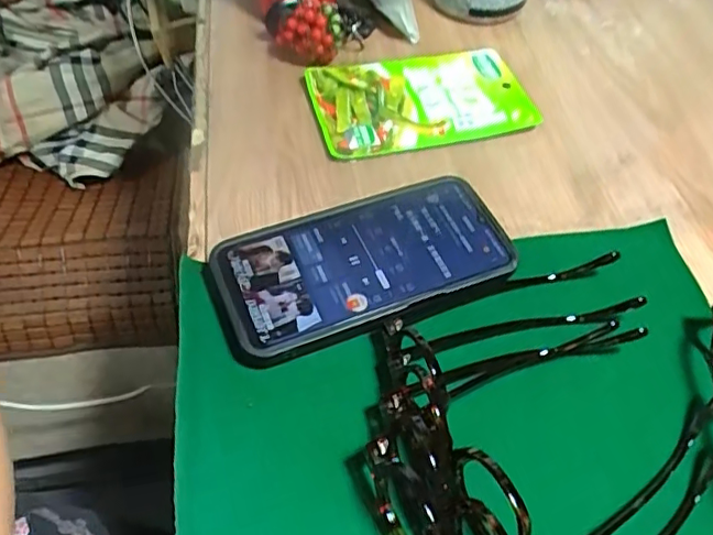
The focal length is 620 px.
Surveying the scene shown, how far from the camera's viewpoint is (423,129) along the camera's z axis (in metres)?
0.44

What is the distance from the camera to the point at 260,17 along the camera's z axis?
534mm

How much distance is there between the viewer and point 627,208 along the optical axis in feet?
1.35

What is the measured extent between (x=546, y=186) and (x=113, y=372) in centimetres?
68.3

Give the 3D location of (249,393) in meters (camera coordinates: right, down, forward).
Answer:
(-0.053, 0.063, 0.308)

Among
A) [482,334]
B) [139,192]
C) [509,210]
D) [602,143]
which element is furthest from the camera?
[139,192]

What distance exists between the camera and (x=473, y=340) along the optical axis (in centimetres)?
33.0

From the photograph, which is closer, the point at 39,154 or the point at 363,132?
the point at 363,132

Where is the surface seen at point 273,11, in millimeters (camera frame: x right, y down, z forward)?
(-68, -210, 506)

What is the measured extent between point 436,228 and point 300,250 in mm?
81

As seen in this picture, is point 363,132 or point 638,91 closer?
point 363,132

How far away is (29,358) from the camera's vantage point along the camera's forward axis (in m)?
0.85

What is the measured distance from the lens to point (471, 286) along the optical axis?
0.35m

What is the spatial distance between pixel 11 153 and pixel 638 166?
88.8 centimetres

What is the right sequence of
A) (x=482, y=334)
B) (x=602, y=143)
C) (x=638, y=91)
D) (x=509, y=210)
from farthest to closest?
1. (x=638, y=91)
2. (x=602, y=143)
3. (x=509, y=210)
4. (x=482, y=334)

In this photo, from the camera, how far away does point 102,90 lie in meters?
0.97

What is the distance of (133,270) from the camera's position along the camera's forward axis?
2.768ft

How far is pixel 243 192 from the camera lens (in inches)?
16.03

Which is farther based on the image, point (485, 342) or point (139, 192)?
point (139, 192)

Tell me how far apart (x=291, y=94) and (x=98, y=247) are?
1.613 ft

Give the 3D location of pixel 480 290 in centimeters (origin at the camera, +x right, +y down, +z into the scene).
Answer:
(7.0, 1.3, 34.7)

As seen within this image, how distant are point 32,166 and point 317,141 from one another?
72.6 cm

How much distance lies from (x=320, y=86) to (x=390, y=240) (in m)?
0.17
